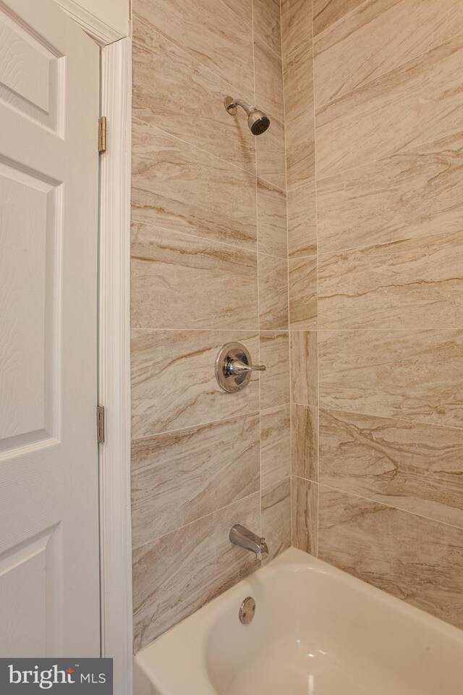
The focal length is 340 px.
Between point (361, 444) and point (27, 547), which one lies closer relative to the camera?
point (27, 547)

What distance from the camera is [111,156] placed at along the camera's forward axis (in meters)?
0.90

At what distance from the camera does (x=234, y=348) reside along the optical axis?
3.91 feet

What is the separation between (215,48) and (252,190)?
18.4 inches

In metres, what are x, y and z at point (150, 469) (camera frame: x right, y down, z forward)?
(-0.23, 0.34, 0.96)

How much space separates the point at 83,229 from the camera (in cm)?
86

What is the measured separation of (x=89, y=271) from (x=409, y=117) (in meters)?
1.13

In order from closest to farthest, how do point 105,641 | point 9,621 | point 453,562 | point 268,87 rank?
point 9,621 < point 105,641 < point 453,562 < point 268,87

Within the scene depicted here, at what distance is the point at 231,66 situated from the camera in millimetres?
1224

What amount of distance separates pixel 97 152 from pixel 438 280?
1.06 metres

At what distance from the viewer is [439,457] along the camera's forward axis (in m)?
1.08

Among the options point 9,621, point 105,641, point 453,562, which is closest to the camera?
point 9,621

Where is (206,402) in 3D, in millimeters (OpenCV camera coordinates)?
(-82, 179, 1114)

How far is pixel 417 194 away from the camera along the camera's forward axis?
1.11m

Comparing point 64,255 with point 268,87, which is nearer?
point 64,255

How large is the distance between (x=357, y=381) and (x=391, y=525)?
1.65 feet

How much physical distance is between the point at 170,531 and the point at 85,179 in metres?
1.00

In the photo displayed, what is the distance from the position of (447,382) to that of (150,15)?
4.60ft

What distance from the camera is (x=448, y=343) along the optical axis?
1.06 metres

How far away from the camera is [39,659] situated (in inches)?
30.0

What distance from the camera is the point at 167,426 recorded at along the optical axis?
1.00 m

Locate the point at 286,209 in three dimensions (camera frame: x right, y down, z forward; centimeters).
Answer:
(23, -59, 145)

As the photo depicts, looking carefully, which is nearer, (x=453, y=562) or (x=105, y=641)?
(x=105, y=641)
